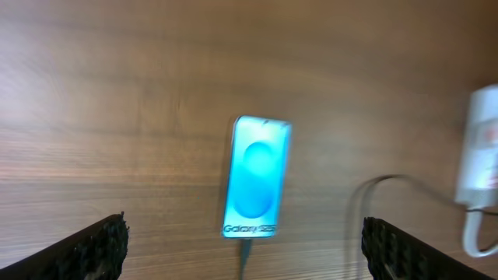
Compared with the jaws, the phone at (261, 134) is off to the right.
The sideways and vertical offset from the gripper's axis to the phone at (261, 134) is 1.5 cm right and 5.4 cm down.
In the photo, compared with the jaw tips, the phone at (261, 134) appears higher.
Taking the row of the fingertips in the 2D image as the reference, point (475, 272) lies below it.
